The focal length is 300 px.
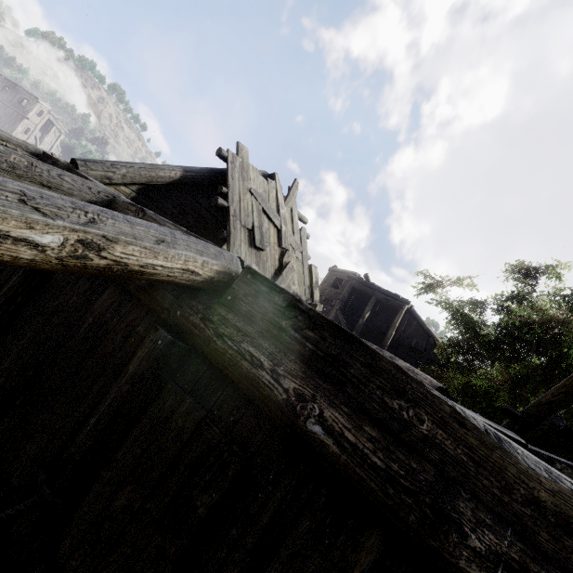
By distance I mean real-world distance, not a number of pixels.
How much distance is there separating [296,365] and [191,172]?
6302mm

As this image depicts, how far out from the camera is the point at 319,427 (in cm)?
195

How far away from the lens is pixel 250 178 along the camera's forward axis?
25.5 ft

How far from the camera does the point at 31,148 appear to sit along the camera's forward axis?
464cm

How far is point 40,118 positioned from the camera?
3808 cm

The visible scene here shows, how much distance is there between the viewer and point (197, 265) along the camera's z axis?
7.64ft

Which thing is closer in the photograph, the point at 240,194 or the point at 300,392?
the point at 300,392

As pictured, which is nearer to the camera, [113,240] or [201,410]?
[113,240]

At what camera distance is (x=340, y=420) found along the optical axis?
1941mm

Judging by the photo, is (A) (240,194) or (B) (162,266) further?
(A) (240,194)

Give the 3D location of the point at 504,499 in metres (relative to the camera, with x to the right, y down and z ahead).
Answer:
(1.19, 1.16, 1.63)

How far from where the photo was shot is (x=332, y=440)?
6.24ft

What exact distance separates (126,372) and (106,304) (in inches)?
34.7

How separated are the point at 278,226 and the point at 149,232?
6505 millimetres

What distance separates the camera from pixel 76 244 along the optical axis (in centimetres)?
156

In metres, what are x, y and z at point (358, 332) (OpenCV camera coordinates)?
(5.57, 3.57, 22.83)

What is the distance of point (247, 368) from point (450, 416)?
1.37 m

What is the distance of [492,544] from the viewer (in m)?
1.53

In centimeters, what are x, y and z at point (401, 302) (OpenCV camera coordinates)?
(913, 126, 2353)

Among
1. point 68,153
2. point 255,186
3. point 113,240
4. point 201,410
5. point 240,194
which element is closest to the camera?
point 113,240

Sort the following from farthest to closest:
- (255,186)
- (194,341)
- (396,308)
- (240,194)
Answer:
(396,308)
(255,186)
(240,194)
(194,341)

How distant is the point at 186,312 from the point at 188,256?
0.55m

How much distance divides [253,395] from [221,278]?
3.31 feet
